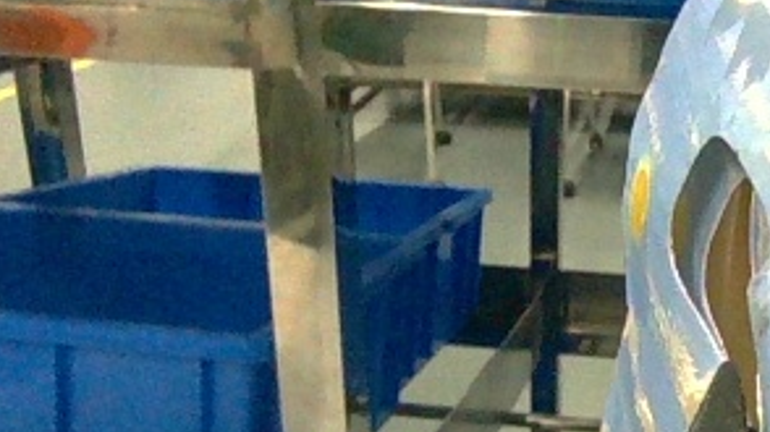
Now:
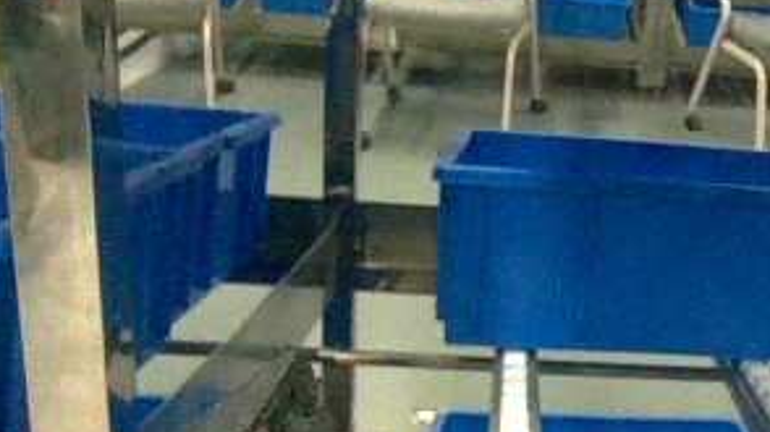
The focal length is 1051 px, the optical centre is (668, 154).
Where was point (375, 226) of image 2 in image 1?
[577, 293]
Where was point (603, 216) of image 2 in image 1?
out of view
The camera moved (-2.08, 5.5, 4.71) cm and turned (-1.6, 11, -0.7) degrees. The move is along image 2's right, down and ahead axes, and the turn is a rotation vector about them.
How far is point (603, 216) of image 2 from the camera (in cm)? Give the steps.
In image 1: out of view, so can't triangulate
Depth: about 98.5 cm
